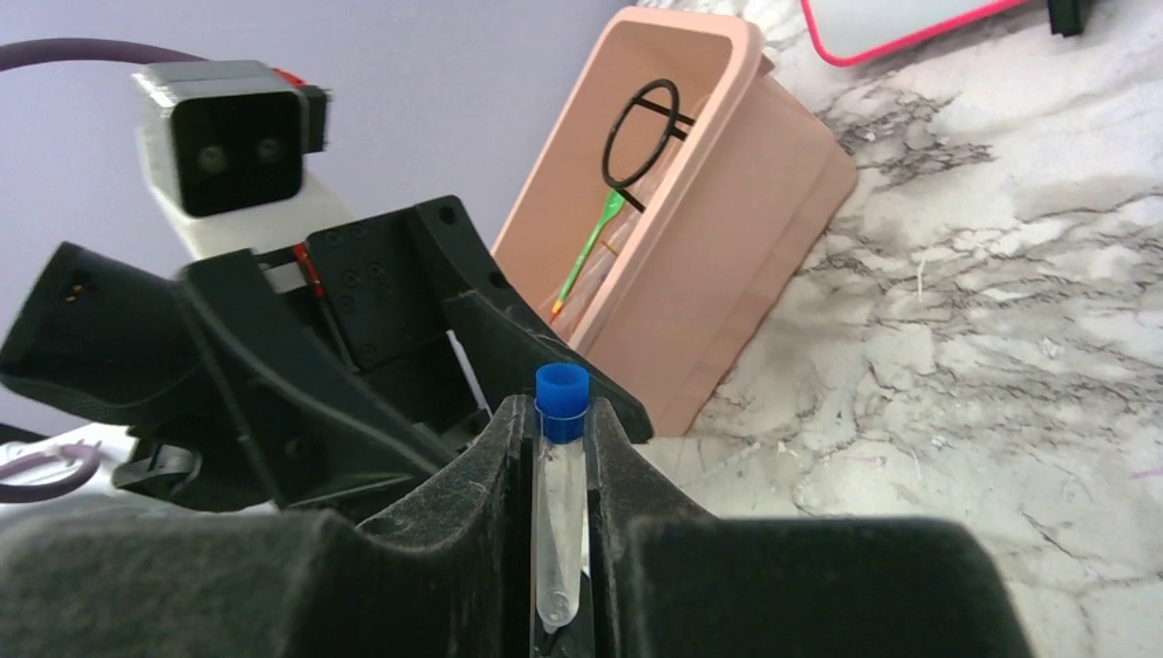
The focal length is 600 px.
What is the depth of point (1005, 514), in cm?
27.7
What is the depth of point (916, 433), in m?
0.32
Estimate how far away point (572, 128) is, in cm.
50.2
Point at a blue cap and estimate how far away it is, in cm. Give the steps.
Location: (562, 377)
Edges: (536, 403), (589, 403)
Size in the image = 589 - 536 = 53 px
True size: about 1.2 cm
Distance = focal length * true size / size in the image = 600 * 1.2 / 53 = 13.6 cm
